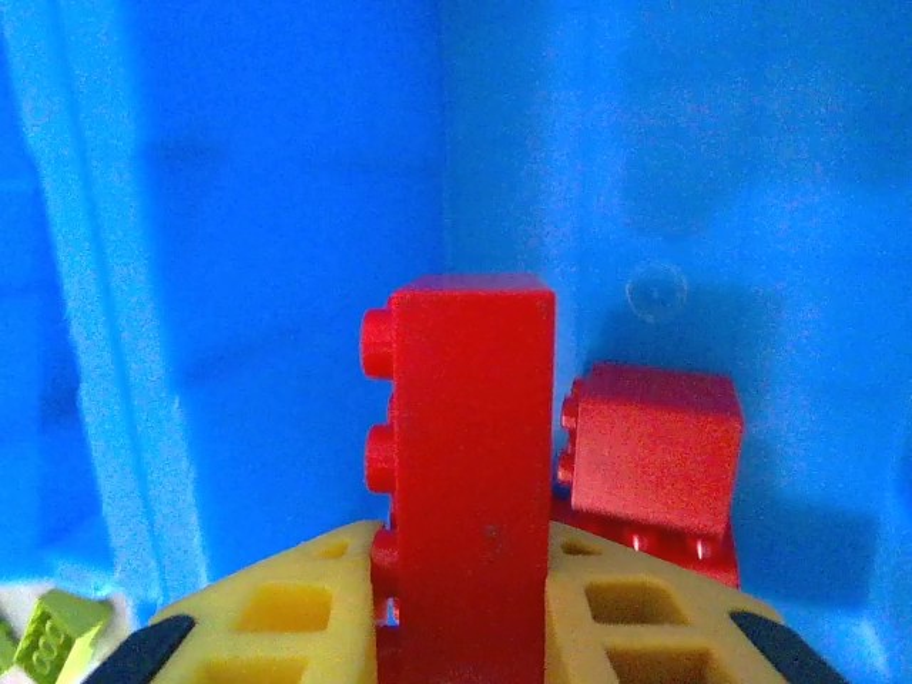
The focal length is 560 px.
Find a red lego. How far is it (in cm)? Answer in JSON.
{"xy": [463, 345], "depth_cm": 6.9}
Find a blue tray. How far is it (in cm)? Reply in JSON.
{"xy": [230, 174], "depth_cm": 9.3}
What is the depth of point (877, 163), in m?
0.13
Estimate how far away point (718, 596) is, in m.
0.07
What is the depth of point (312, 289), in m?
0.12
